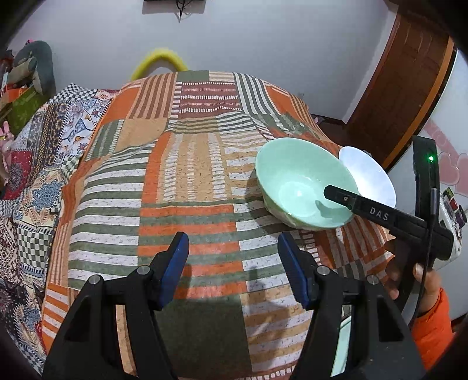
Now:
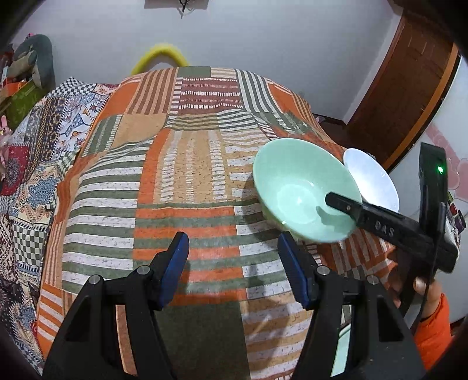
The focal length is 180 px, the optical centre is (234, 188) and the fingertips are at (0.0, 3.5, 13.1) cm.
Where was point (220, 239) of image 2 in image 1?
[221, 235]
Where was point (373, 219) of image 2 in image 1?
[369, 206]
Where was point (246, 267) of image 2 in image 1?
[246, 261]
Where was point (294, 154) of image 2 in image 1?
[293, 153]
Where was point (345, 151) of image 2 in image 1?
[341, 149]
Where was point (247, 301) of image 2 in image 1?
[247, 294]
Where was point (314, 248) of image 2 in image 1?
[311, 237]
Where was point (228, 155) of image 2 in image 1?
[228, 156]
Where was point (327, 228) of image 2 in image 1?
[326, 220]
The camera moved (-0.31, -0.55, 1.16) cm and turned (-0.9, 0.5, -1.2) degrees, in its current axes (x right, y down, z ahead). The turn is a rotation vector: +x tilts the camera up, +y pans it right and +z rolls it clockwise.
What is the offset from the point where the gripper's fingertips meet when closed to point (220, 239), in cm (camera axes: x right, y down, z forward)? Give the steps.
Match in image 1: (221, 235)
Lens distortion: small
With the camera's turn undone = (221, 235) rotated by (0.9, -0.5, 1.2) degrees = (219, 232)
Shift in y = 232 - 239 = -7 px, too small to triangulate
Depth by eye ≈ 19.2 cm
Right of the camera = (x - centre x) × depth / focal length = (220 - 234) × 19.2 / 180 = -1.5 cm
Down from the camera = (y - centre y) × depth / focal length = (239 - 188) × 19.2 / 180 = 5.4 cm
From the fingertips = (right, down, depth) - fingertips = (-1.5, 5.4, 19.2) - (0.0, 3.5, 13.1) = (-1.5, 1.9, 6.1) cm
Between the fingers? no
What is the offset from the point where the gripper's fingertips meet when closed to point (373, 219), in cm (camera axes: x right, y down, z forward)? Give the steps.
Match in image 1: (369, 206)
Lens distortion: too large to triangulate
Depth by eye ≈ 12.0 cm
Right of the camera ≈ 12.1 cm
Down from the camera ≈ 2.6 cm
From the fingertips = (right, down, depth) - fingertips = (12.1, 2.6, 12.0) - (0.0, 3.5, 13.1) = (12.1, -0.9, -1.1) cm
Between the fingers? no
